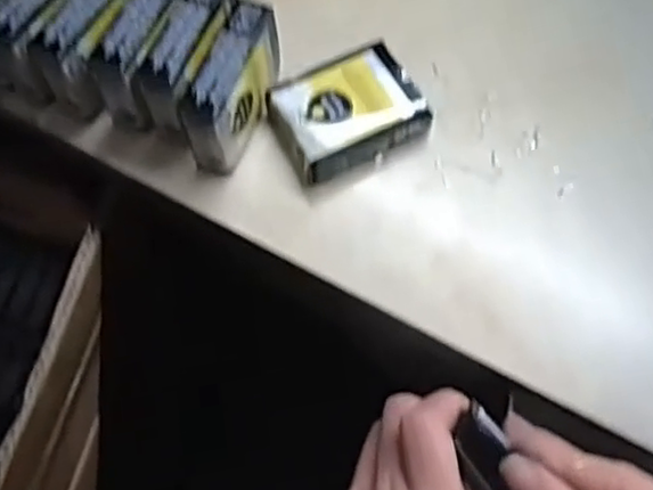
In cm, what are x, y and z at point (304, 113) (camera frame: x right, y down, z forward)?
(-1.0, -6.9, 39.1)

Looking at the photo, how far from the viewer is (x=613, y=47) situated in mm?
439

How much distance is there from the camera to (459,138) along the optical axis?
16.22 inches

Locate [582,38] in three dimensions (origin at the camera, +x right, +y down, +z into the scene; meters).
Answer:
(0.155, -0.125, 0.441)

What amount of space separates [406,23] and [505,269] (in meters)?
0.16

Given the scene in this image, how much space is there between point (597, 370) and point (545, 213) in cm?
8.5

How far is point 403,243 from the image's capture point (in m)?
0.39

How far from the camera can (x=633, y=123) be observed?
1.380 ft

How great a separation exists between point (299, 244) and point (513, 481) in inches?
6.11

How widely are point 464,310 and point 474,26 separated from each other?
0.18 metres

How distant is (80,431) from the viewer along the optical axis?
514mm

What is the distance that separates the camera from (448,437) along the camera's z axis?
0.997 ft

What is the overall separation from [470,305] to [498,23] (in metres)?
0.18

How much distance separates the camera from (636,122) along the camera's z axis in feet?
1.38

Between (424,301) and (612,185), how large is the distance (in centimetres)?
12.7

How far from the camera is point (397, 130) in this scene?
1.302 feet

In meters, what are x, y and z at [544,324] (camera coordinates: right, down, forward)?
(0.109, 0.039, 0.376)

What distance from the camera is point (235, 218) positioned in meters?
0.39
